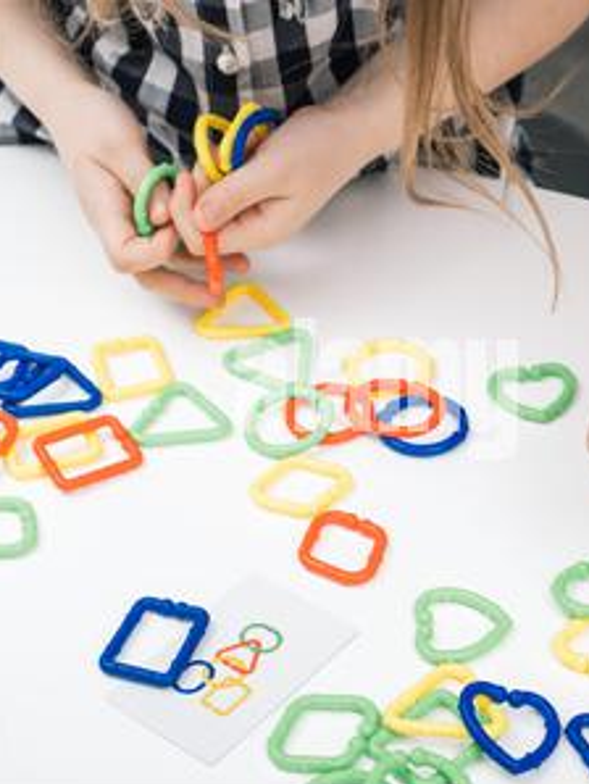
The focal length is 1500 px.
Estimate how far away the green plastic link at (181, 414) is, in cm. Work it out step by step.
Endpoints: (130, 426), (232, 425)
Real size ≈ 6.0 cm
Size in the image = √((232 − 130)² + (426 − 425)²) = 102 px
Distance = focal length × real size ÷ size in the image = 1500 × 6.0 ÷ 102 = 88.2 cm
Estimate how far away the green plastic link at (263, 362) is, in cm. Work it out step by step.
Endpoints: (225, 369), (314, 341)
Real size ≈ 5.8 cm
Size in the image = √((314 − 225)² + (369 − 341)²) = 93 px
Distance = focal length × real size ÷ size in the image = 1500 × 5.8 ÷ 93 = 93.5 cm
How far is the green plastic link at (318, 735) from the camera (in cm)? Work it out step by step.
Endpoints: (270, 732), (376, 732)
Real size ≈ 5.0 cm
Size in the image = 376 − 270 = 106 px
Distance = focal length × real size ÷ size in the image = 1500 × 5.0 ÷ 106 = 70.8 cm
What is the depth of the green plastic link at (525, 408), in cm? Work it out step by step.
Endpoints: (488, 396), (578, 389)
Real size ≈ 5.4 cm
Size in the image = √((578 − 488)² + (396 − 389)²) = 90 px
Distance = focal length × real size ÷ size in the image = 1500 × 5.4 ÷ 90 = 90.0 cm
